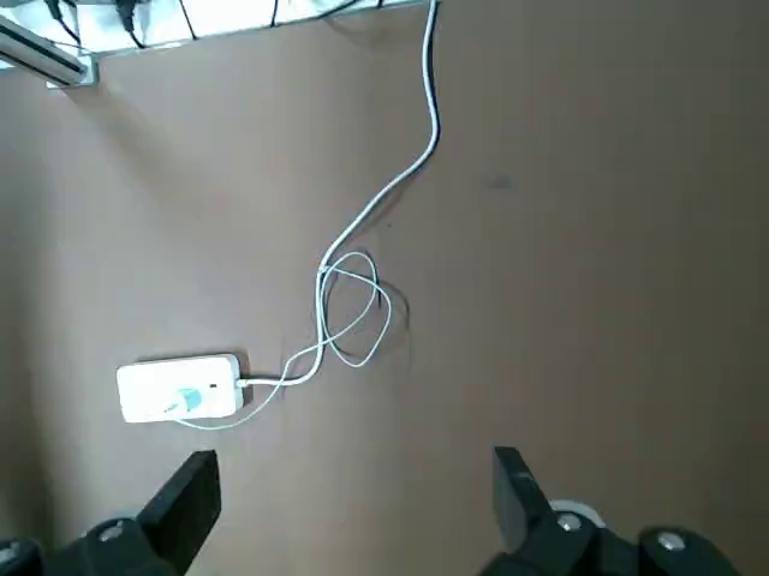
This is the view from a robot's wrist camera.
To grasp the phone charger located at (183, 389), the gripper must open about 8.9 centimetres.
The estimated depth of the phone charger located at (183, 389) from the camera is 68.2 centimetres.
